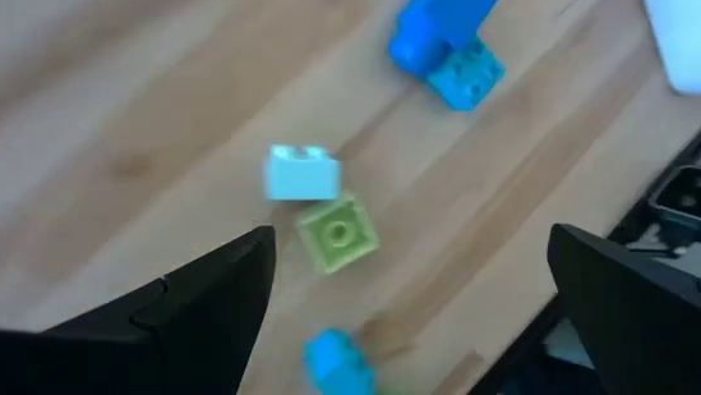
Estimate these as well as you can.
Question: Straight-line distance, gripper fingertips to the pale blue brick at (303, 174)? Answer in a sentence.
Answer: The gap is 10.0 centimetres.

Question: Straight-line distance, gripper fingertips to the light green brick at (337, 233)? Answer in a sentence.
Answer: The gap is 11.2 centimetres.

